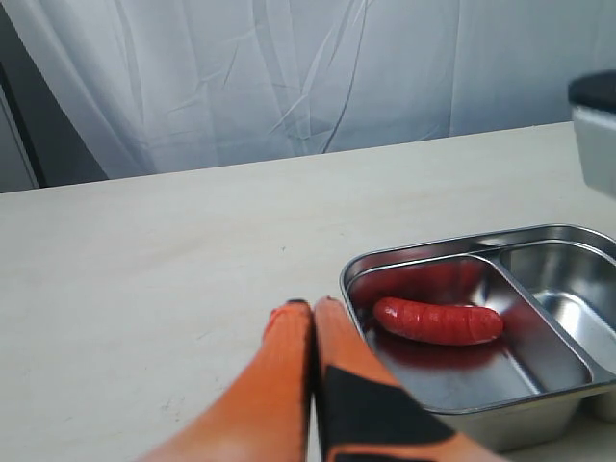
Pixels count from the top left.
remaining stroke from fingertips to the shiny two-compartment steel lunch box at (415, 259): 23.5 centimeters
the shiny two-compartment steel lunch box at (415, 259) sideways correction: Right 8.4 centimeters
lateral move to align with the ridged dark-red sausage at (439, 321): Right 9.6 centimeters
TCP approach distance the ridged dark-red sausage at (439, 321): 19.8 centimeters
